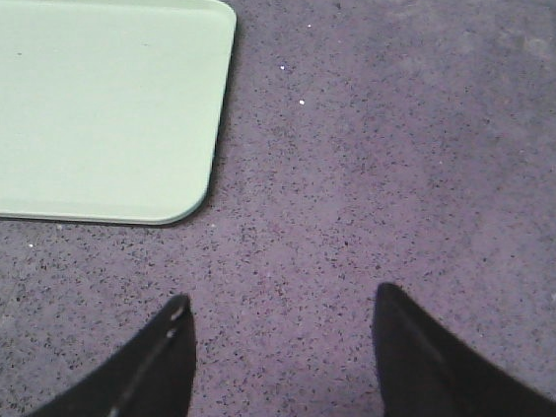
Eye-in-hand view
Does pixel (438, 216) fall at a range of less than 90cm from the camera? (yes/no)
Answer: yes
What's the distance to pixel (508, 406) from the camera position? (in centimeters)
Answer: About 6.7cm from the camera.
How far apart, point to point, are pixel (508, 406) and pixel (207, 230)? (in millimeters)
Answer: That's roughly 288mm.
